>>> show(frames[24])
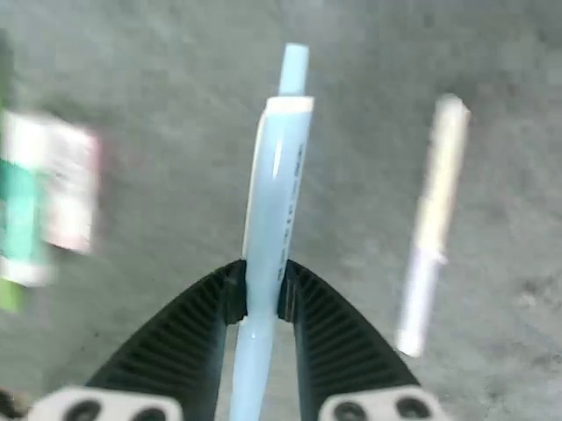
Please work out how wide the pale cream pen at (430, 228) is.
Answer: 1.8 cm
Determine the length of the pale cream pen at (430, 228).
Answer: 14.9 cm
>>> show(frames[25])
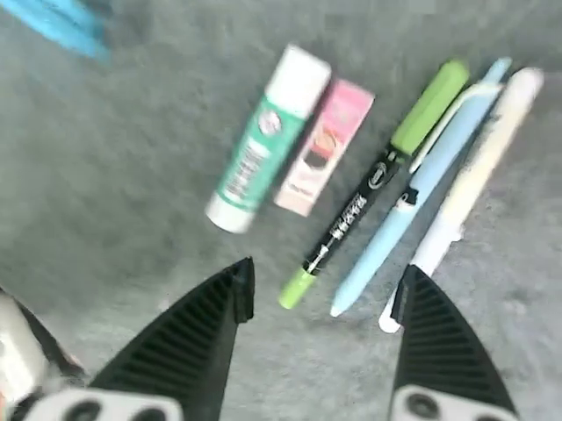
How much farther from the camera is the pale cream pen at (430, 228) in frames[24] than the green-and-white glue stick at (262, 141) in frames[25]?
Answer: 4.7 cm
